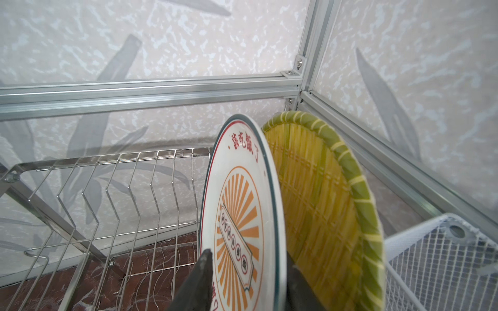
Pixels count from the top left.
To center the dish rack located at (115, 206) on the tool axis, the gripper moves 29.4 centimetres left and 19.4 centimetres down.
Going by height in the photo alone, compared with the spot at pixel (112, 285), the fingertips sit higher.
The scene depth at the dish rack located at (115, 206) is 41.0 centimetres.
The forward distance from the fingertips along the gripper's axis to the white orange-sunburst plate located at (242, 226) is 3.6 centimetres.
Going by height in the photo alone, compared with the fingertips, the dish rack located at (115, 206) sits higher.
